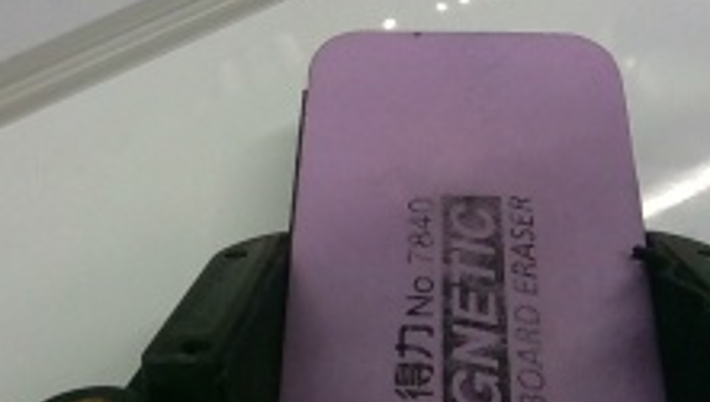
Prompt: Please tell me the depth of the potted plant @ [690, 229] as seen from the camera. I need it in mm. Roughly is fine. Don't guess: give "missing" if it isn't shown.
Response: missing

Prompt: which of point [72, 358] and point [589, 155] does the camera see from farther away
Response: Point [72, 358].

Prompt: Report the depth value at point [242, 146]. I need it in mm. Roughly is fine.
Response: 150 mm.

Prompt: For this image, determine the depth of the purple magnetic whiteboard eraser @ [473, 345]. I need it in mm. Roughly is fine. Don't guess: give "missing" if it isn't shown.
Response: 82 mm.

